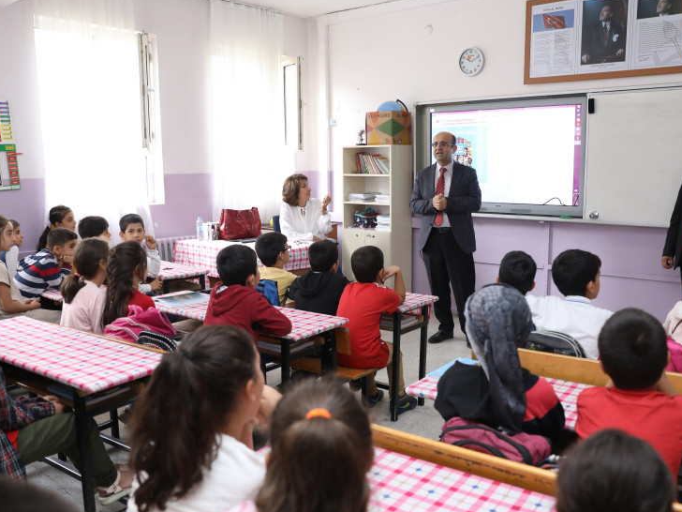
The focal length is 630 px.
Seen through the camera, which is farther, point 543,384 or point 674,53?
point 674,53

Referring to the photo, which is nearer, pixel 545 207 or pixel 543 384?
pixel 543 384

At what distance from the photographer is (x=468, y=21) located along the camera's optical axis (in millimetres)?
5841

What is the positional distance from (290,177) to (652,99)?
3107 millimetres

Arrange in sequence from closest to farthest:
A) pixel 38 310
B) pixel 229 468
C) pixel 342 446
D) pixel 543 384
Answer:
1. pixel 342 446
2. pixel 229 468
3. pixel 543 384
4. pixel 38 310

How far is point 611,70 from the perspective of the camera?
5033 mm

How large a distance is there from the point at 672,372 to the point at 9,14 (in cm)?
515

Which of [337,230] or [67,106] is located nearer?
[67,106]

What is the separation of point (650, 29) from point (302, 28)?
3.74 m

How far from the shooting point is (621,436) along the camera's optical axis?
964 millimetres

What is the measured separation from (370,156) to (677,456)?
5.20 metres

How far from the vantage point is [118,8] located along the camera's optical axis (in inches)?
214

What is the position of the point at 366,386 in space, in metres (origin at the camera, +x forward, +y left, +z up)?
(3.76, -0.16, -0.79)

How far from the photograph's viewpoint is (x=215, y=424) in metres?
1.23

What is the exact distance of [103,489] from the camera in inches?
105

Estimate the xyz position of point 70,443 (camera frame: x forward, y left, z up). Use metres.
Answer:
(2.32, 1.00, -0.69)

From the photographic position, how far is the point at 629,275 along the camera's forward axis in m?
5.13

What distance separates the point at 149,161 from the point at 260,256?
266cm

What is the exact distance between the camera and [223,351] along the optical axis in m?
1.26

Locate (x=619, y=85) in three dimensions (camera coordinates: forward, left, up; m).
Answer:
(5.02, -2.25, 1.37)

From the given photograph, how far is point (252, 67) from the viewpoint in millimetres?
6536

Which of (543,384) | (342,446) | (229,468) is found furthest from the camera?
(543,384)

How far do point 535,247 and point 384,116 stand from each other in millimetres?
1931
